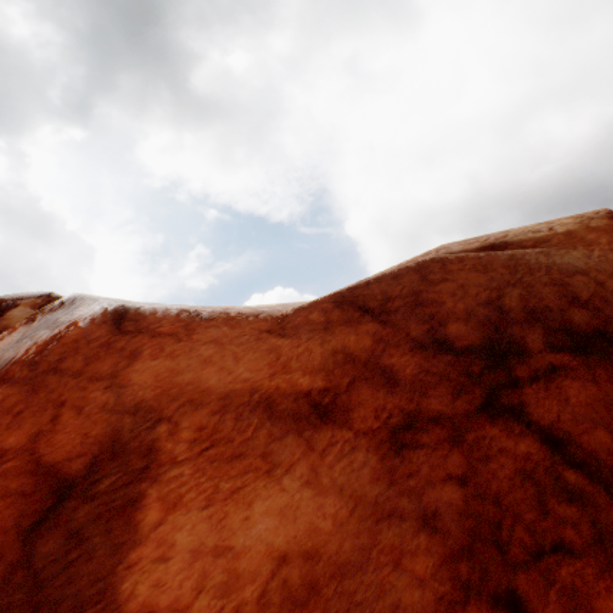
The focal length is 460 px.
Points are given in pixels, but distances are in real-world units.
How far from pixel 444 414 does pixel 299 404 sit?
0.98m

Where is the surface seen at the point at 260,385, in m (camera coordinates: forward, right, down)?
(3.30, -0.33, 0.55)

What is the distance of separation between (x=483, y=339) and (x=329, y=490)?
1.58 meters

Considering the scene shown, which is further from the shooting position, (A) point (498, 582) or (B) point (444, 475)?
(B) point (444, 475)

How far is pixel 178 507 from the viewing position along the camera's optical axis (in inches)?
98.2

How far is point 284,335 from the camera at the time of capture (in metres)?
3.74

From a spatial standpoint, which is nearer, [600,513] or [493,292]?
[600,513]

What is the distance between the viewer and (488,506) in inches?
103

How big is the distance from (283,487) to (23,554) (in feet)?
4.32

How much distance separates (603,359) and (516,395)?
576 mm

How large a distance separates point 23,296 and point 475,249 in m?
7.52

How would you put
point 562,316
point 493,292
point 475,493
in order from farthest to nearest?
1. point 493,292
2. point 562,316
3. point 475,493

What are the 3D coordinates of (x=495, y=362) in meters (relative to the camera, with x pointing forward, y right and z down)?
(3.33, 1.34, 0.39)

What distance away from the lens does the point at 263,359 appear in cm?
353

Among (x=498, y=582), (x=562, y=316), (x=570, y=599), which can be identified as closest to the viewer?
(x=570, y=599)

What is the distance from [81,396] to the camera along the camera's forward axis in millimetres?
3067

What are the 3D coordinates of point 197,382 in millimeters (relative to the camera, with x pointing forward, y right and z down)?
(3247, -769, 527)

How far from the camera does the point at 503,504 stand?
8.46 feet

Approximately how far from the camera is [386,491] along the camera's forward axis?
2918 mm

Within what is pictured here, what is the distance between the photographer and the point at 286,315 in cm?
403

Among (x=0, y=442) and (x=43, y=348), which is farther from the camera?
(x=43, y=348)

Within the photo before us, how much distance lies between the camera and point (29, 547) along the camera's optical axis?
216 centimetres

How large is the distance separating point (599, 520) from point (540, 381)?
3.00 feet
